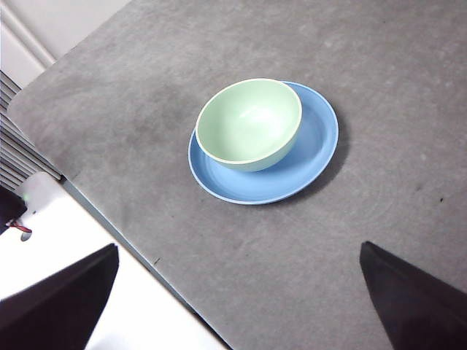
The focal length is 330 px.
Prompt: How far does the blue plate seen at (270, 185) lie from the point of view of this shot in mm?
Response: 406

Prompt: How far past the fingertips, in the pointing direction, is the green bowl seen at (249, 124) in mm?
Response: 351

Prompt: how far left-right is the green bowl relative to the hand
[mm] Positive means right.
Response: +14

Prompt: need to line the fingers up with the blue plate, which way, left or right?
Response: right

